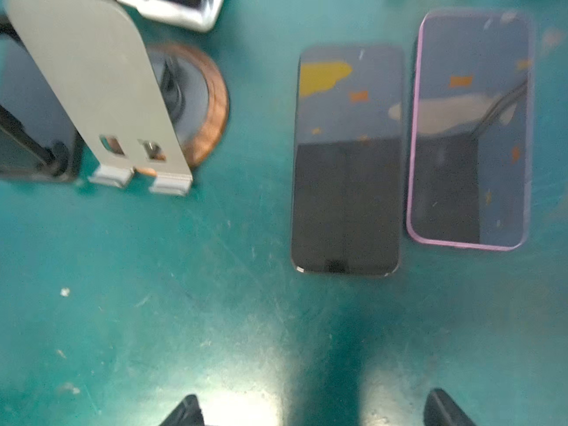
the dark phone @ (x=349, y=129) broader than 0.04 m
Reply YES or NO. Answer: YES
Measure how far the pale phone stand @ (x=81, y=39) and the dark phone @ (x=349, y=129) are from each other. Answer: Approx. 0.150 m
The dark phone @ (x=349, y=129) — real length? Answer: Approx. 0.151 m
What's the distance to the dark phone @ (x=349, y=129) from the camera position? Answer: Approx. 0.202 m
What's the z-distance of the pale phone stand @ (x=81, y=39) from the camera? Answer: Approx. 0.136 m
